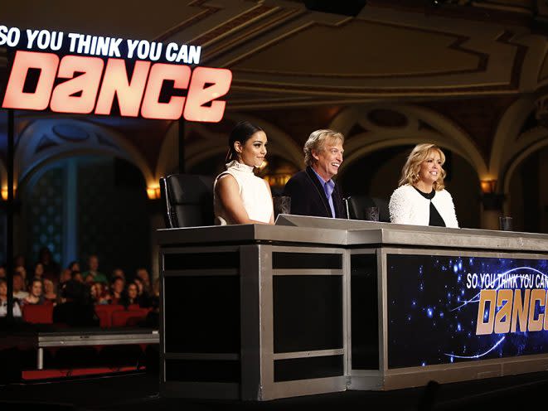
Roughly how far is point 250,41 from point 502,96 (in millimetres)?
3928

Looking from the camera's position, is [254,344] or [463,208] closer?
[254,344]

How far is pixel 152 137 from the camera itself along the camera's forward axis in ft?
49.4

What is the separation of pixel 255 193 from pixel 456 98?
10348 mm

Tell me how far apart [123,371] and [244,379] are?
1.69 m

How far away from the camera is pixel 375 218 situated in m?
4.31

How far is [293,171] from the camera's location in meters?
15.3

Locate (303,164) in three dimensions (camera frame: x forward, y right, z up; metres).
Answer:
(14.62, 0.45, 0.64)

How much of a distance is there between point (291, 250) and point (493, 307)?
1.26 m

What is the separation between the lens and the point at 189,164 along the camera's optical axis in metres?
15.4

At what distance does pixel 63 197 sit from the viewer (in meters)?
17.8

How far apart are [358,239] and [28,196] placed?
47.3 ft

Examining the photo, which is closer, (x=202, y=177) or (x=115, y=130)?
(x=202, y=177)

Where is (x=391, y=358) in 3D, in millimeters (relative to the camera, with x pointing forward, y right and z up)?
(3814, 477, -620)

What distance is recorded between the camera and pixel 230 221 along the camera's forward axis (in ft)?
12.9

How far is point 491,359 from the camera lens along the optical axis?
14.4 ft

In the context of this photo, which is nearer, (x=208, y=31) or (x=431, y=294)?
(x=431, y=294)

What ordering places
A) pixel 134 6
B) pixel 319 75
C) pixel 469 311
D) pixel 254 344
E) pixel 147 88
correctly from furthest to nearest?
pixel 319 75
pixel 134 6
pixel 147 88
pixel 469 311
pixel 254 344

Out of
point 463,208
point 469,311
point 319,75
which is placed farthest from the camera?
point 463,208

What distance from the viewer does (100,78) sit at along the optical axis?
9627 millimetres

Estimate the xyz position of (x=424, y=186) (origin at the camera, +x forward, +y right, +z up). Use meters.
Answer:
(4.75, 0.76, 0.09)

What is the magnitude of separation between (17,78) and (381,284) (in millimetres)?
5721

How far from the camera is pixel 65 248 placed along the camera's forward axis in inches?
701
